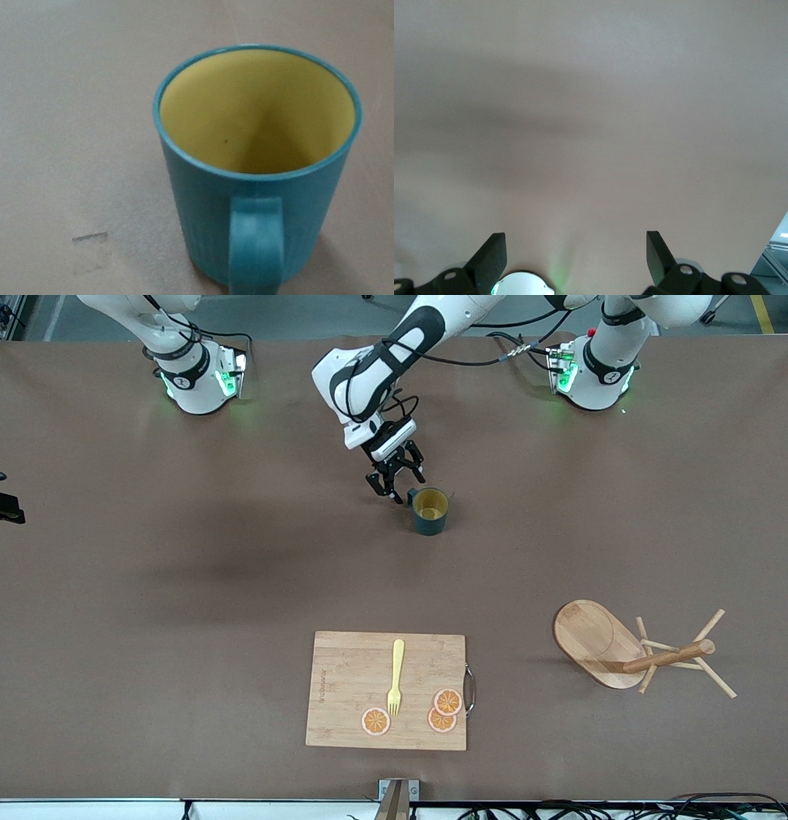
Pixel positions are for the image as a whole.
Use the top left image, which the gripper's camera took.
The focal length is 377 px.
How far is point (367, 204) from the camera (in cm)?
23.9
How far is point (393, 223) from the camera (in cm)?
23.0
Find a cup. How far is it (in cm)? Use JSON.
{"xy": [258, 206], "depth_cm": 12.7}
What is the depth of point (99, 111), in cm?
29.1
